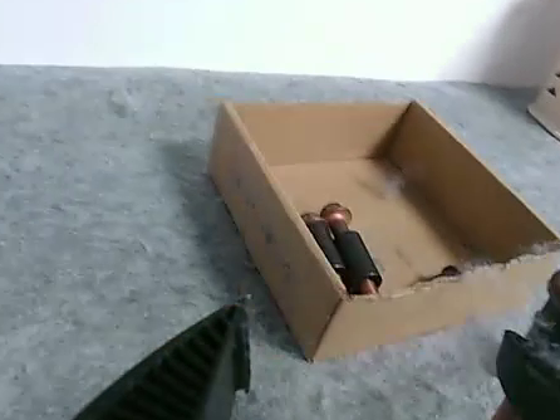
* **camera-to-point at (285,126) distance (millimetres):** 375
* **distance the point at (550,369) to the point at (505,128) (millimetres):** 469
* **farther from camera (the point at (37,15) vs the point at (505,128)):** point at (505,128)
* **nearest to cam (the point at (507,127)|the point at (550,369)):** point at (550,369)
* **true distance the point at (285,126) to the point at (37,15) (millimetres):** 207
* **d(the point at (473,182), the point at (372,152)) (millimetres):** 84
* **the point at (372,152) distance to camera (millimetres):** 432
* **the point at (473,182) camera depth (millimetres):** 378
